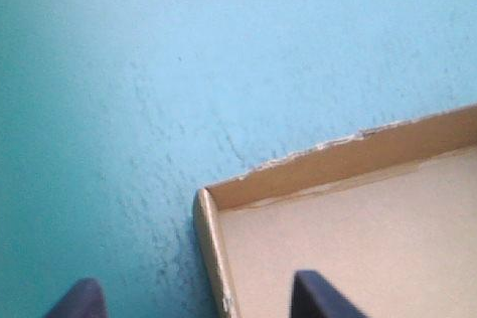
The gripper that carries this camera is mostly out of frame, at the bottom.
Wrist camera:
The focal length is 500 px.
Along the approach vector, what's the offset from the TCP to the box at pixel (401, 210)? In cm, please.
~20.2 centimeters.

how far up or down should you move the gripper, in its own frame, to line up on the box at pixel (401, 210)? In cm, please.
Down by 6.5 centimeters.

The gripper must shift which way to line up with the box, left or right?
Right.

